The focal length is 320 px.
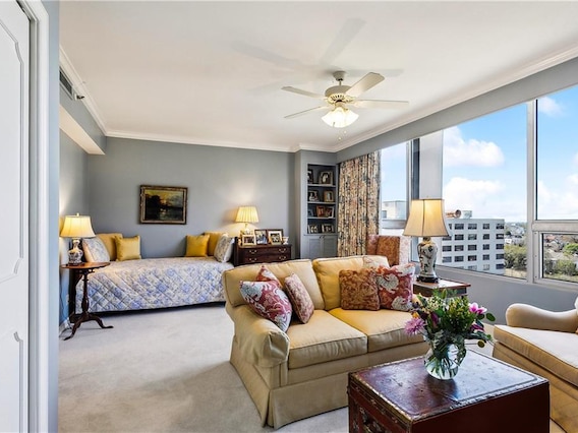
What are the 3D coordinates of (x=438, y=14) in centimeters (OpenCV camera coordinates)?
(101, -137, 217)

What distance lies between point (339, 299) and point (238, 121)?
297cm

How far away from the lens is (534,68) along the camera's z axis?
2846 millimetres

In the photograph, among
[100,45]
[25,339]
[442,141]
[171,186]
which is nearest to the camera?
[25,339]

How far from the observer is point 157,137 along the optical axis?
5443mm

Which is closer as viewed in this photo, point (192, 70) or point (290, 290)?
point (290, 290)

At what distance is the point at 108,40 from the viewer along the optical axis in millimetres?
2509

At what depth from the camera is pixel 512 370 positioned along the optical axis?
5.45ft

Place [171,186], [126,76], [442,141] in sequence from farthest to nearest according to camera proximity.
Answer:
[171,186]
[442,141]
[126,76]

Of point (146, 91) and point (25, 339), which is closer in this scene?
point (25, 339)

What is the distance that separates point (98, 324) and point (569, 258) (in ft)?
16.1

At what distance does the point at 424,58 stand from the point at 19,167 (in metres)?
2.92

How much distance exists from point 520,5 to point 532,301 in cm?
248

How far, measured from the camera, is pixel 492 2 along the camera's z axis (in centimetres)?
205

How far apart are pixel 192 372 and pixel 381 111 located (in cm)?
358

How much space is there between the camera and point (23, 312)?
140cm

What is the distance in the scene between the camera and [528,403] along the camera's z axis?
4.88ft

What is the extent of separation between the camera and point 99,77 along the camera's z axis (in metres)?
3.17

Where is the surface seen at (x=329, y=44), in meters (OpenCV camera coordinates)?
(0.32, -1.36, 2.54)

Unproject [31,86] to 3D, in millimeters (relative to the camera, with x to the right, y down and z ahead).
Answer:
(-1165, -586, 1474)

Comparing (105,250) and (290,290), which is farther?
(105,250)

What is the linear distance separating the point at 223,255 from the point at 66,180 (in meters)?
2.20

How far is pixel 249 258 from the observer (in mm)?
5284
